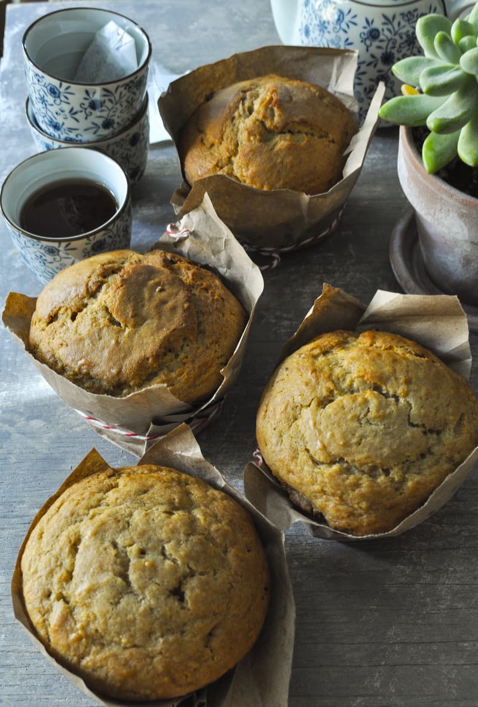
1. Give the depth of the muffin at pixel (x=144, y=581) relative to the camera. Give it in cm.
44.7 cm.
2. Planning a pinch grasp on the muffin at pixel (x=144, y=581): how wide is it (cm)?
10.2 cm.
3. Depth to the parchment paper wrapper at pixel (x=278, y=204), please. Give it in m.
0.553 m.
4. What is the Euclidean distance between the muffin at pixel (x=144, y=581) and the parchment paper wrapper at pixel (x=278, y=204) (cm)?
20.7 cm.
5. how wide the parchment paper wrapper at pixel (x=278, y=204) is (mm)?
109 mm.
